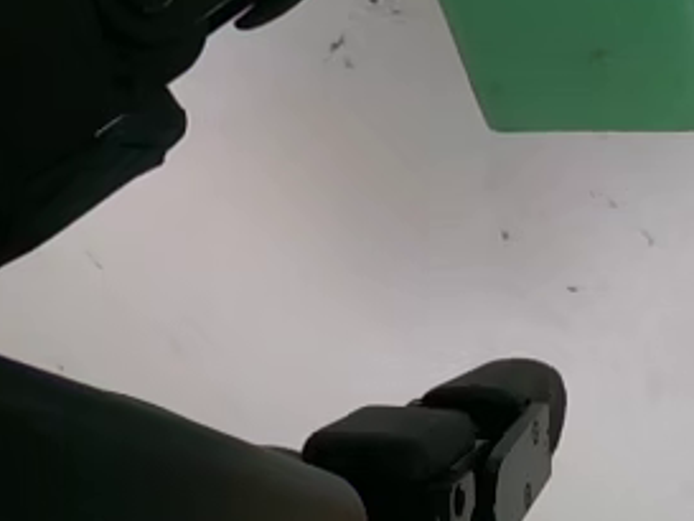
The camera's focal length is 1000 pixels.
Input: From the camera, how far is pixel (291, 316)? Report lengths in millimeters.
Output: Roughly 421 mm from the viewpoint.
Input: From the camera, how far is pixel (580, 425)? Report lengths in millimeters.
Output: Roughly 386 mm from the viewpoint.
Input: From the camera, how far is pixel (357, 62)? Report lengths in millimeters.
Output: Roughly 285 mm from the viewpoint.
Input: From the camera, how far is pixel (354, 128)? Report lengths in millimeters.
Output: Roughly 310 mm from the viewpoint.
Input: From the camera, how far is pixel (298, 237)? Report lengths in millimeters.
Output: Roughly 375 mm from the viewpoint.
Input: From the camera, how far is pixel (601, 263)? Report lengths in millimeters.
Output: Roughly 307 mm from the viewpoint.
